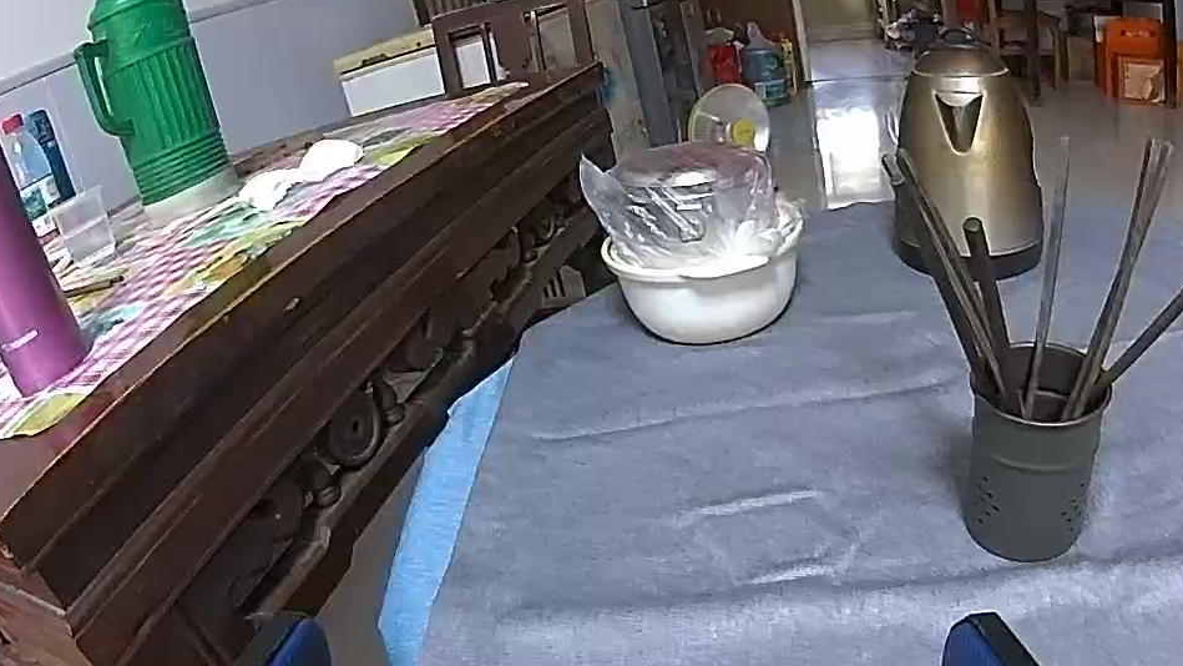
Would a gripper nudging the brass-coloured kettle straight to the image's closest side edge push it right or left? Answer: right
In an upside-down mirrored copy of this picture, flipped only top to bottom, which half holds the brass-coloured kettle: left or right? Answer: right
